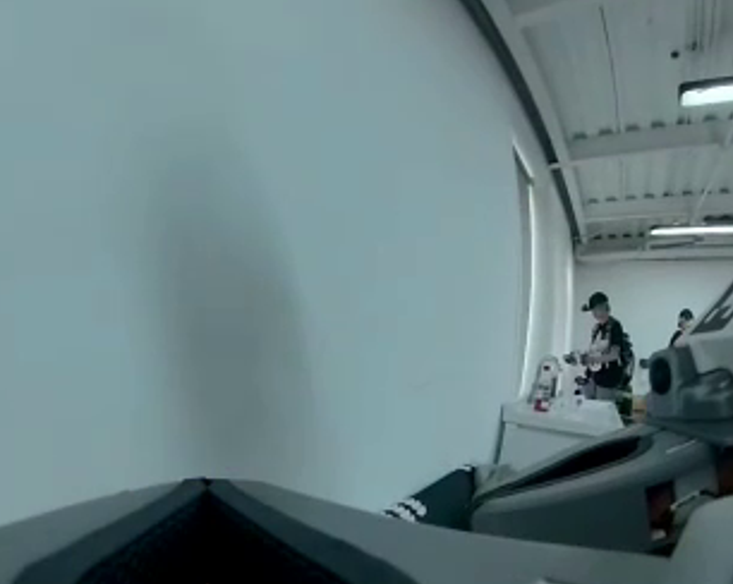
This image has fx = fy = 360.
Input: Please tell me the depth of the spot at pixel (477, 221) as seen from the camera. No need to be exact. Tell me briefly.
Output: Estimated at 133 cm.
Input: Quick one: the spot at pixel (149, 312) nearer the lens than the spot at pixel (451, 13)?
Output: Yes
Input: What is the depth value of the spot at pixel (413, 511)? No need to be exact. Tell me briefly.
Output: Maybe 80 cm.
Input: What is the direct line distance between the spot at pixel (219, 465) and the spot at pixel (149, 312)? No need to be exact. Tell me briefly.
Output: About 23 cm, straight-line.
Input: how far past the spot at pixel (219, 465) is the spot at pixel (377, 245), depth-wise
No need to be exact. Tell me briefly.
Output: Around 33 cm, I think.
